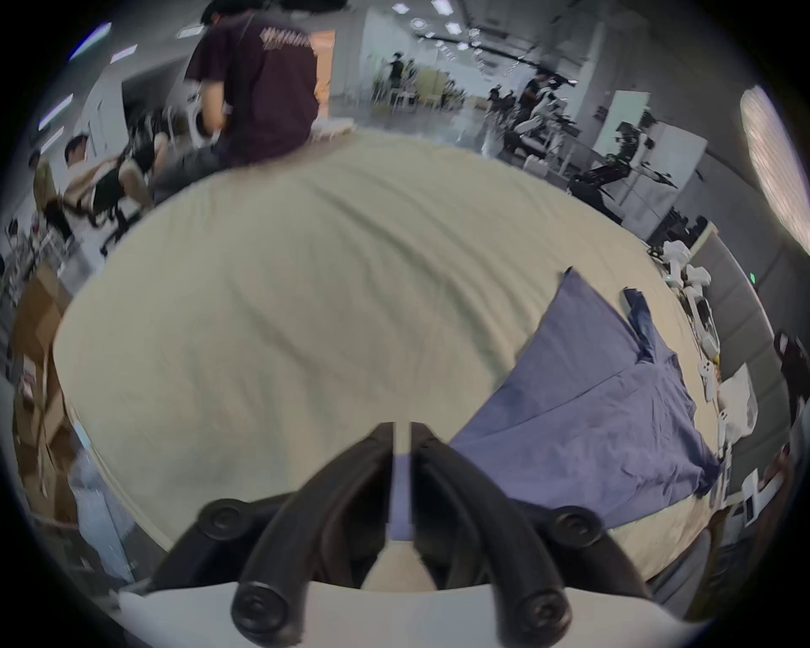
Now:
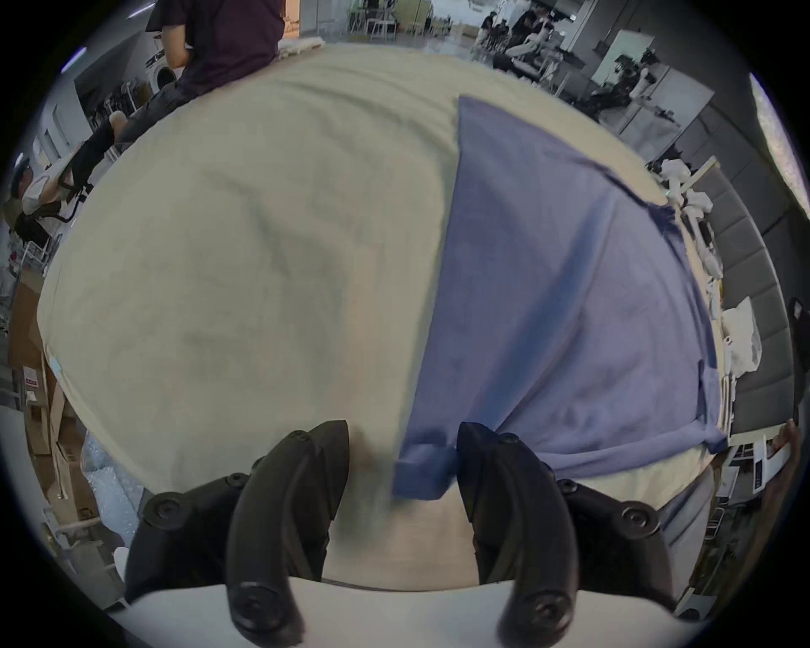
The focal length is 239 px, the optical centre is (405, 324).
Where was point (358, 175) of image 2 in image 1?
[405, 362]
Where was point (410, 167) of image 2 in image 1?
[449, 352]
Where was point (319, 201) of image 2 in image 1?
[373, 391]
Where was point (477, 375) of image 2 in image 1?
hidden
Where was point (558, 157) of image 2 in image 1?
[572, 297]
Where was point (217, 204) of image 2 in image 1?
[273, 368]
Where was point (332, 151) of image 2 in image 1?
[379, 324]
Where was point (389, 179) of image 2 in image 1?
[431, 369]
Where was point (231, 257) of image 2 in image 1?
[298, 437]
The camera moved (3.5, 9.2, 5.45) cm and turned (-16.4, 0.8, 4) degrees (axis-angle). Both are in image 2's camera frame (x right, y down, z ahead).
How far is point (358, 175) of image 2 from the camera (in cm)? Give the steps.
Same point in image 1: (405, 362)
Lens distortion: too large to triangulate
Depth by eye ≈ 16.6 cm
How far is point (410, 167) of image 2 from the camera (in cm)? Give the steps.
Same point in image 1: (449, 352)
Lens distortion: too large to triangulate
Depth by eye ≈ 17.7 cm
